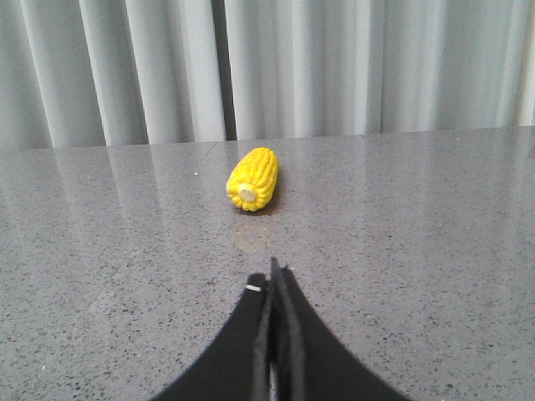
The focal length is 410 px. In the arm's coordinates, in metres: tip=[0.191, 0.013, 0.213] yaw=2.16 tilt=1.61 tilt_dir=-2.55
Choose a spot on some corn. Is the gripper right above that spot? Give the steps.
Corn: at (252, 179)
Going straight down, the gripper lands: below the picture
Offset right in the picture ~ -0.026 m
Offset up in the picture ~ 0.316 m
Picture right, in the arm's axes = (cos(yaw), sin(yaw)) = (cos(2.16), sin(2.16)) = (-0.556, 0.831)
Picture up, in the arm's axes = (-sin(yaw), cos(yaw)) = (-0.831, -0.556)
Move = offset right * picture right + offset up * picture up = -0.026 * (-0.556, 0.831) + 0.316 * (-0.831, -0.556) = (-0.248, -0.197) m
New position = tip + move = (0.191, 0.013) + (-0.248, -0.197) = (-0.057, -0.184) m
Distance to move = sqrt((-0.248)**2 + (-0.197)**2) = 0.317 m
Lined up (within 0.02 m)? 0.317 >= 0.02, so no
